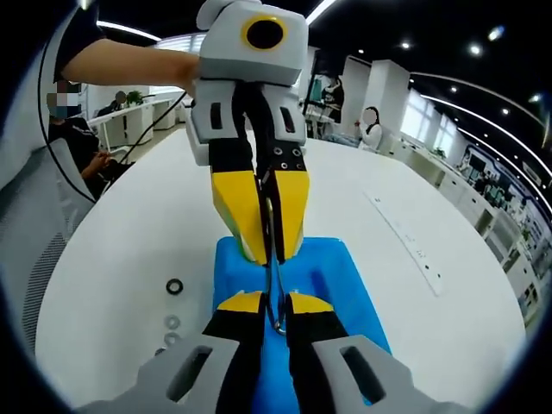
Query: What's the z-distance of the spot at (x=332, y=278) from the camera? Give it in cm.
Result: Close to 17.4 centimeters.
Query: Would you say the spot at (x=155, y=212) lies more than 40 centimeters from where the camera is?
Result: nope
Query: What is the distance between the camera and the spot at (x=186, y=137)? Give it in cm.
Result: The depth is 54.6 centimeters.
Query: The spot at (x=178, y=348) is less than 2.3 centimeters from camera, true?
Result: nope
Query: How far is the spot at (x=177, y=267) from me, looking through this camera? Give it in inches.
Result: I'd estimate 6.8 inches.
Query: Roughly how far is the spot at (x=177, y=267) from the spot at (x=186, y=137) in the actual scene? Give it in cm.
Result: They're about 53.4 centimeters apart.
